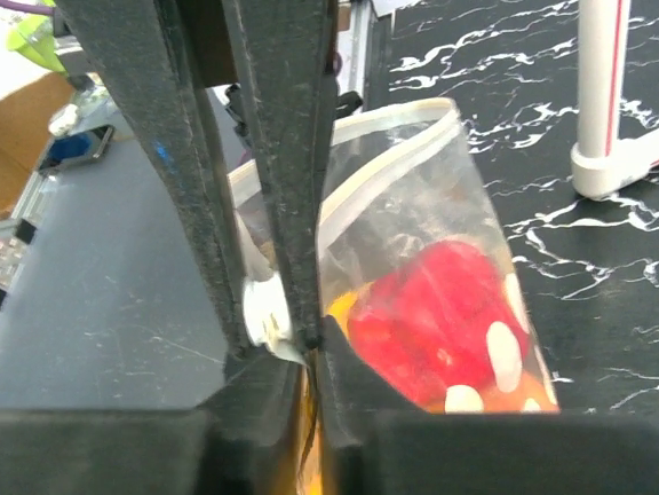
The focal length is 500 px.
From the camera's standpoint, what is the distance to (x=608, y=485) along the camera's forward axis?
0.100 feet

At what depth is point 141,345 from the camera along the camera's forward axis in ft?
1.695

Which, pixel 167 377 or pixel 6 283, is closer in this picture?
pixel 167 377

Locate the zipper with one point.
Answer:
(384, 164)

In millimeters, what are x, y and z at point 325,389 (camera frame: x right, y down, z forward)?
(-1, 25, 88)

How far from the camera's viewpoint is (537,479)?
31 mm

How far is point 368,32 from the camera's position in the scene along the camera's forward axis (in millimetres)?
660

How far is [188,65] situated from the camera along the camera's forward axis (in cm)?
8.9

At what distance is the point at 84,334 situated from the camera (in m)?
0.564

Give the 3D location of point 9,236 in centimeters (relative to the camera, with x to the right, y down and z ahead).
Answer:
(-46.9, -1.6, 70.9)

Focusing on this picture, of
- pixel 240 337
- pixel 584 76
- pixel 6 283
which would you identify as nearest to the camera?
pixel 240 337

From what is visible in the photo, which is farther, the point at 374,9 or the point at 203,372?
the point at 374,9

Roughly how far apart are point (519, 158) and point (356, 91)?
0.753 ft

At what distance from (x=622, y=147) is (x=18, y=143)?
1366 millimetres

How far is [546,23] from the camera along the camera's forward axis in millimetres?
539

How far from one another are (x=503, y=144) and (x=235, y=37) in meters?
0.432

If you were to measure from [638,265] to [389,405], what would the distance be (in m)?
0.358

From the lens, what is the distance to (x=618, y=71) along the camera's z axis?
0.304 metres
